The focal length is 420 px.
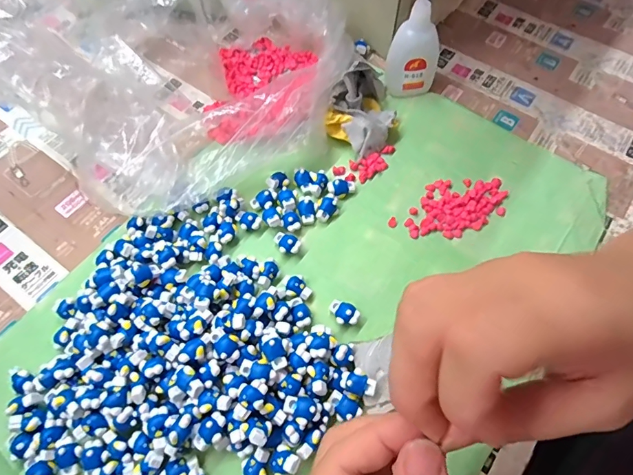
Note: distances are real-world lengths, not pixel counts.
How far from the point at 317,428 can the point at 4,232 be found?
283mm

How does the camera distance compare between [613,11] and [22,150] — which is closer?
[22,150]

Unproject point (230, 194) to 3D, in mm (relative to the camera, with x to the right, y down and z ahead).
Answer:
(-67, -34, 329)

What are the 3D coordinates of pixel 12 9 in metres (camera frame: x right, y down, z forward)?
(-0.203, -0.152, 0.283)

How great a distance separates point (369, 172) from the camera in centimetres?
34.3

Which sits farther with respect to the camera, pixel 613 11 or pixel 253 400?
pixel 613 11

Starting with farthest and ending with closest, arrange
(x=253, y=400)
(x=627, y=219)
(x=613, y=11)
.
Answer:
(x=613, y=11), (x=627, y=219), (x=253, y=400)

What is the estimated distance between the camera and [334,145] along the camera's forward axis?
361 millimetres

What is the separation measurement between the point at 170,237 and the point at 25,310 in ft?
0.364

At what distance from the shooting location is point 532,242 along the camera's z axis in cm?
31.4

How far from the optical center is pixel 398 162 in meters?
0.354

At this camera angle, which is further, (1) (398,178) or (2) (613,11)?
(2) (613,11)

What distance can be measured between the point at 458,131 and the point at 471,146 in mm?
19

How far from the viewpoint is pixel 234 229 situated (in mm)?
319

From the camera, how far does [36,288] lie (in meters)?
0.309

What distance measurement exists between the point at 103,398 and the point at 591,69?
1.599ft

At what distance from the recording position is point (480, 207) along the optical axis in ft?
1.060

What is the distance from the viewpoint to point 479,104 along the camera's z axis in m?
0.379

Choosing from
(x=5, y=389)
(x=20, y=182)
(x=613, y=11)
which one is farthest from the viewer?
(x=613, y=11)

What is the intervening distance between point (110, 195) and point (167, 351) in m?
0.153

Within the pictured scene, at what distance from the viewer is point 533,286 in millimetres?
132

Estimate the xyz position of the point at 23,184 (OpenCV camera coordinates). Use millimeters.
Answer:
(-243, -44, 352)

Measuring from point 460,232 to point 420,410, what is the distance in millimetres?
204
